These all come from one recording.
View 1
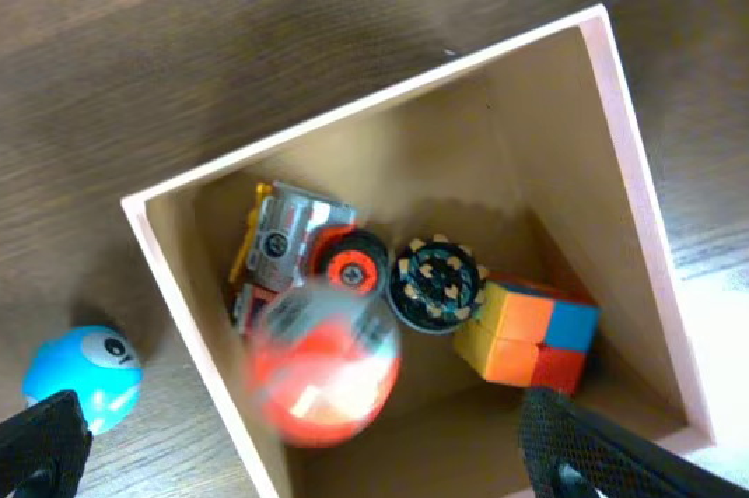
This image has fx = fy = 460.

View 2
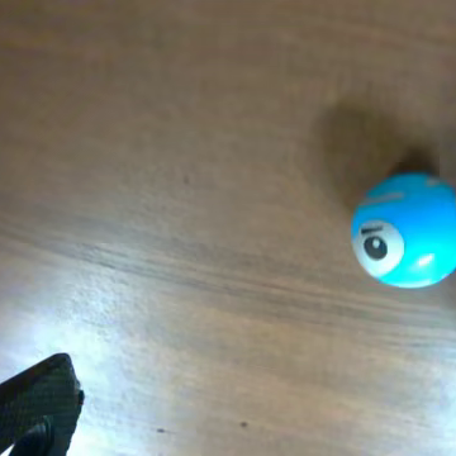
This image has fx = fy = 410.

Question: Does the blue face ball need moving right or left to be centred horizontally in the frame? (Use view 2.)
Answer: left

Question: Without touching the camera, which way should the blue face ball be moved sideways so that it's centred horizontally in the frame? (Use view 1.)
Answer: right

